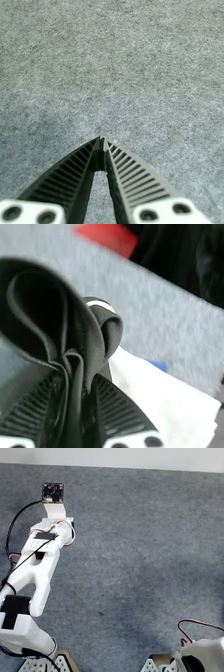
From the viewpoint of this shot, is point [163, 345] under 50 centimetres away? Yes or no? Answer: yes
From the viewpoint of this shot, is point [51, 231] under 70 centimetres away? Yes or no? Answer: yes
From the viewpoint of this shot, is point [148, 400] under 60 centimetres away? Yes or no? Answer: yes
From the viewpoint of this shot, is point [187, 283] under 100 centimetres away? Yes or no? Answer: yes
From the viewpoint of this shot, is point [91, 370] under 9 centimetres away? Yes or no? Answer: no
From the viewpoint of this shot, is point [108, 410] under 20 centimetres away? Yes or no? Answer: yes
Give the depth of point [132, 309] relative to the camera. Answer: 31.6 centimetres
